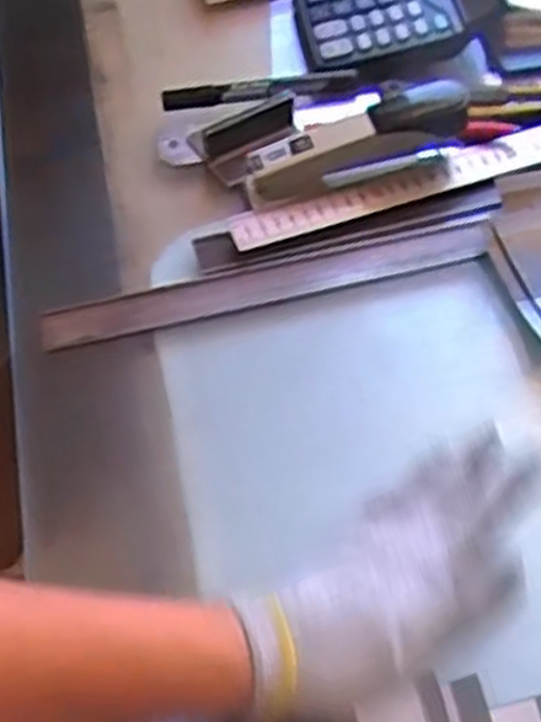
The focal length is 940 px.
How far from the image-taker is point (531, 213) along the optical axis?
2.038 ft

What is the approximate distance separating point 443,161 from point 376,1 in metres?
0.183

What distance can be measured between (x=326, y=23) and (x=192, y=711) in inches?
21.99

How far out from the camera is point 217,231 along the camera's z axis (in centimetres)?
62.8

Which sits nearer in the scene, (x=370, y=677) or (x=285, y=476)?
(x=370, y=677)

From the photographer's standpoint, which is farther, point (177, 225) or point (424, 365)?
point (177, 225)

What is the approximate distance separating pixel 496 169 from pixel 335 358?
0.191 m

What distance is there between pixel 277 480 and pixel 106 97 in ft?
1.136

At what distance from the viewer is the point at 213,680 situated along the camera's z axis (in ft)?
1.146

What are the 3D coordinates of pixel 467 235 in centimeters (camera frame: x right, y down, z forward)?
(13.0, -8.3, 62.9)

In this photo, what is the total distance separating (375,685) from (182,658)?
0.277ft

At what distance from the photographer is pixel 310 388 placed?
55.9 centimetres

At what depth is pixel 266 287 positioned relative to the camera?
602 mm

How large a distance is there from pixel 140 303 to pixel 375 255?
0.512 ft

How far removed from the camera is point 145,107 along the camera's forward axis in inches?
27.80

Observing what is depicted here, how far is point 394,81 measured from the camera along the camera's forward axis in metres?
0.714

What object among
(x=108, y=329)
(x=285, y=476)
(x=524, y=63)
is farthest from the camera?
(x=524, y=63)

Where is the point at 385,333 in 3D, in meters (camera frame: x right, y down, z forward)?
(0.071, -0.016, 0.584)

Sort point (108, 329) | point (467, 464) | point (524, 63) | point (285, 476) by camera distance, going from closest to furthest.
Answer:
point (467, 464) → point (285, 476) → point (108, 329) → point (524, 63)

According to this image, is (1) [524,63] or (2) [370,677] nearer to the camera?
(2) [370,677]

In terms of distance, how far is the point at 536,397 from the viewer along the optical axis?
22.10 inches

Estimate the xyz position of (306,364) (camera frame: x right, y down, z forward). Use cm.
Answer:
(2.2, 0.2, 57.0)

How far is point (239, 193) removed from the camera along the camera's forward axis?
25.76 inches
